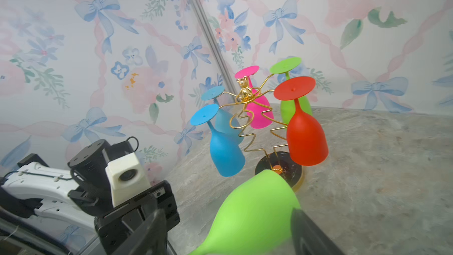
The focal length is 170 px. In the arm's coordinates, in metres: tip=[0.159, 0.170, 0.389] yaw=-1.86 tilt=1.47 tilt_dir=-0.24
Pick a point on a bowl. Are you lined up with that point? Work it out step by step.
Bowl: pixel (254, 212)
Spot straight below the gripper: below the picture
Error right in the picture ≈ -0.005 m
Error up in the picture ≈ 0.057 m
Picture right, in the arm's axes = (cos(yaw), sin(yaw)) = (cos(-1.86), sin(-1.86)) = (-0.285, -0.958)
Picture up, in the arm's axes = (-sin(yaw), cos(yaw)) = (0.958, -0.285)
Move = error right × picture right + error up × picture up = -0.005 × (-0.285, -0.958) + 0.057 × (0.958, -0.285) = (0.056, -0.011) m
Goal = tip + move = (0.159, 0.170) + (0.056, -0.011) = (0.215, 0.159) m
Length of the move = √(0.056² + (-0.011)²) = 0.057 m
Lined up (within 0.02 m)? 0.057 ≥ 0.02, so no
